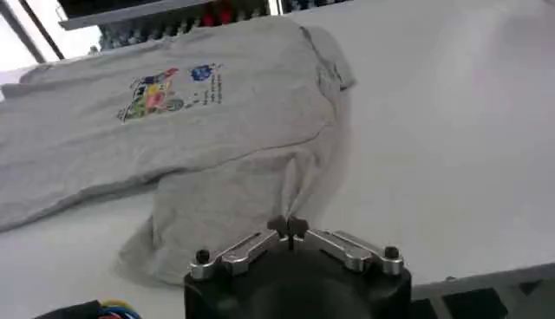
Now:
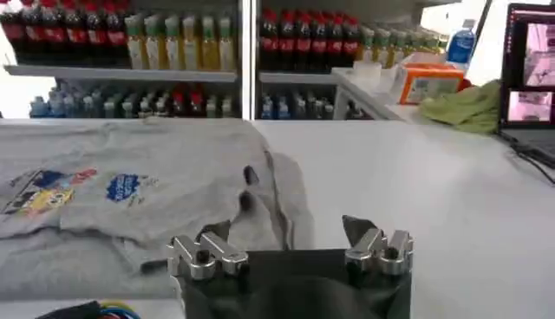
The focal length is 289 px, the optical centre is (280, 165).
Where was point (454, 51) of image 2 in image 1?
out of view
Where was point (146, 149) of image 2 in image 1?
[205, 49]
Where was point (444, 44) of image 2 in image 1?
out of view
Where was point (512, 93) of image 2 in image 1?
out of view
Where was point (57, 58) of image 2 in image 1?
[96, 4]
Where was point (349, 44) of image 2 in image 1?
out of view
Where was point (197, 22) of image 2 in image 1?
out of view
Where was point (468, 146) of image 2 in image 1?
out of view
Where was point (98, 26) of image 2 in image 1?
out of view
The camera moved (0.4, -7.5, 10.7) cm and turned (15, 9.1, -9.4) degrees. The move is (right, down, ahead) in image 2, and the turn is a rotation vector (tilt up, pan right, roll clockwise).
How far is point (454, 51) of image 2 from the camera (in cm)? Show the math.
In image 1: out of view, so can't triangulate
Estimated depth ≈ 82.2 cm
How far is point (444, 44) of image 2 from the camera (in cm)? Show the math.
In image 1: out of view, so can't triangulate
Estimated depth ≈ 129.1 cm
